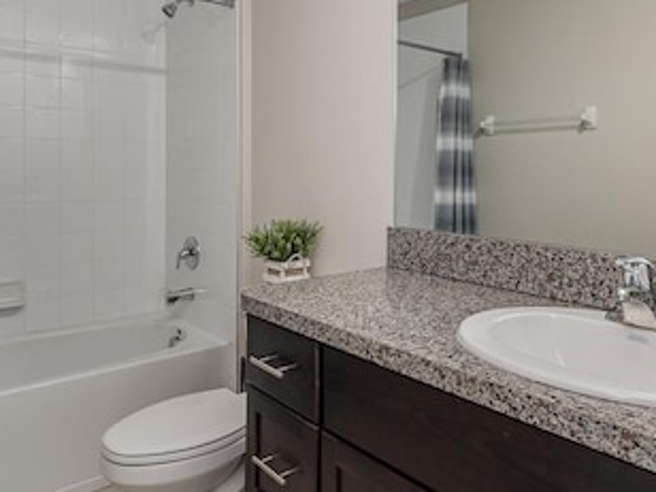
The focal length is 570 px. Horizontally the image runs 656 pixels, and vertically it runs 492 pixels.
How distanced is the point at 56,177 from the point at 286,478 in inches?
81.7

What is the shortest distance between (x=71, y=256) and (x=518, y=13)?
7.82 feet

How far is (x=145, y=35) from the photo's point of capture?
2.92 metres

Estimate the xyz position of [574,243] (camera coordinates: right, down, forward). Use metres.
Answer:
(0.57, -0.01, 1.30)

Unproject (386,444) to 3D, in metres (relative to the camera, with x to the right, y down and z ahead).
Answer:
(0.11, 0.35, 1.07)

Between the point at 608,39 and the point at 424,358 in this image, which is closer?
the point at 424,358

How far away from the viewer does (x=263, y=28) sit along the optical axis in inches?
89.1

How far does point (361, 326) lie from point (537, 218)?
22.5 inches

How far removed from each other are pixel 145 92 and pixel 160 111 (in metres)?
0.12

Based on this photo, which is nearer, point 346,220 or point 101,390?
point 346,220

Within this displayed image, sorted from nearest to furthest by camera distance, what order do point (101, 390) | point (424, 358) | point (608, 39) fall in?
point (424, 358)
point (608, 39)
point (101, 390)

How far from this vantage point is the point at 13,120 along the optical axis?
8.66 feet

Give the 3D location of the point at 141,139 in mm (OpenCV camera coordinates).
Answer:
(-989, -584, 3006)

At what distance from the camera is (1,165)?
104 inches

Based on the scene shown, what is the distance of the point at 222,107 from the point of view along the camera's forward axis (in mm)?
2532

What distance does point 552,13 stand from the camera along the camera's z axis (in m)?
1.31

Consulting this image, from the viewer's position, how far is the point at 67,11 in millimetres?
2693

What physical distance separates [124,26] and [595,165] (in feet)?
8.20

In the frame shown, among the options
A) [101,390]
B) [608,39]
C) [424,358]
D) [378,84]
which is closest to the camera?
[424,358]

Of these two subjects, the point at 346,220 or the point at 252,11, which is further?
the point at 252,11

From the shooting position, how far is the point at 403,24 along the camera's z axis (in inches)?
64.3

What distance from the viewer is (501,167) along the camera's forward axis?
1474 mm

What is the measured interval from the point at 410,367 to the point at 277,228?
3.68ft
